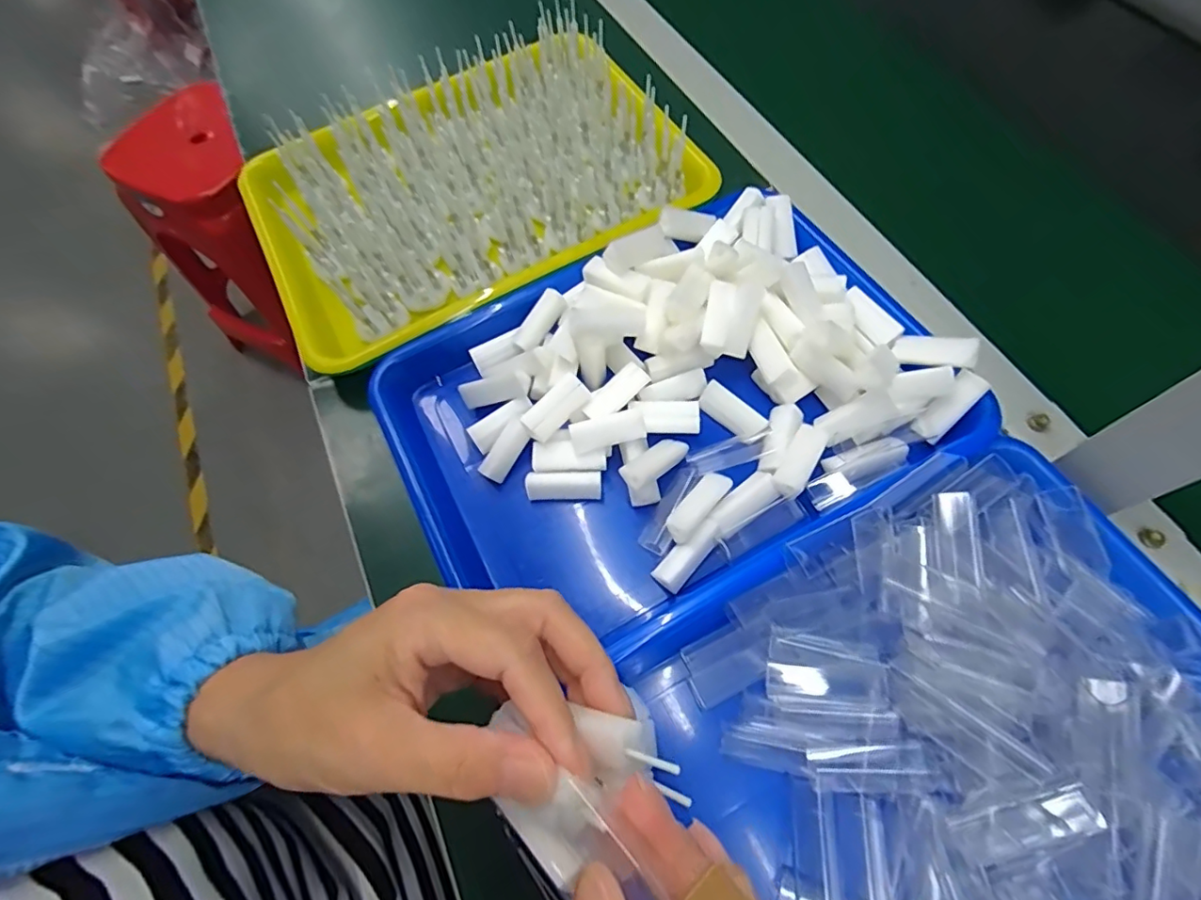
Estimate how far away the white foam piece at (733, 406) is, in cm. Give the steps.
Endpoints: (704, 388), (762, 432)
Actual size ≈ 4.5 cm
Apparent size = sqrt((762 - 704)^2 + (432 - 388)^2) = 73 px
Focal length ≈ 550 px
Depth = focal length * actual size / apparent size = 550 * 4.5 / 73 = 33.9 cm
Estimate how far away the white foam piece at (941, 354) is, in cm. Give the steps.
Endpoints: (891, 349), (978, 353)
Actual size ≈ 5.3 cm
Apparent size = sqrt((978 - 891)^2 + (353 - 349)^2) = 87 px
Depth = focal length * actual size / apparent size = 550 * 5.3 / 87 = 33.5 cm
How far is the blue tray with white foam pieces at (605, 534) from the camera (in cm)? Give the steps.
Endpoints: (425, 535), (896, 299)
Actual size ≈ 33.7 cm
Apparent size = sqrt((896 - 425)^2 + (535 - 299)^2) = 527 px
Depth = focal length * actual size / apparent size = 550 * 33.7 / 527 = 35.2 cm
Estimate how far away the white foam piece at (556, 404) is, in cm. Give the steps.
Endpoints: (529, 434), (583, 383)
Actual size ≈ 4.6 cm
Apparent size = sqrt((583 - 529)^2 + (434 - 383)^2) = 74 px
Depth = focal length * actual size / apparent size = 550 * 4.6 / 74 = 34.2 cm
